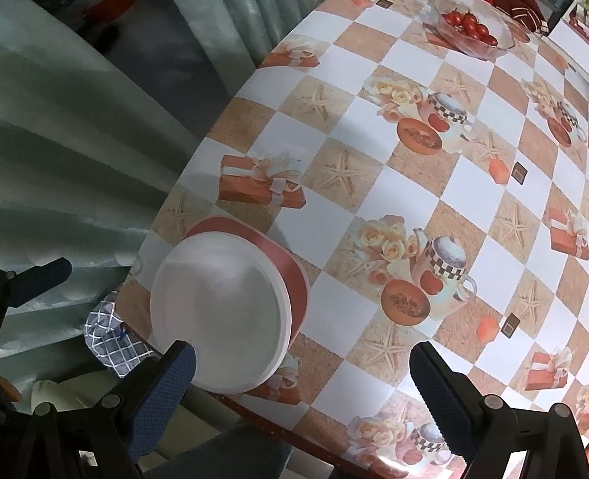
Of the two, the spot at pixel [325, 379] and the spot at pixel [284, 209], the one nearest the camera is the spot at pixel [325, 379].
From where the picture was taken, the spot at pixel [507, 207] is about 0.252 m away.
The distance separating the spot at pixel [173, 297] and the spot at pixel [284, 271] is roughly 0.122 m.
From the viewpoint of this photo, the spot at pixel [346, 121] is 0.302 m away.
Along the camera's viewing axis, the spot at pixel [284, 271] is 0.273 m out.
The straight-line distance between the spot at pixel [346, 121] and the spot at pixel [325, 379] is 0.294 m.
The photo places the spot at pixel [280, 193] at a depth of 0.308 m.
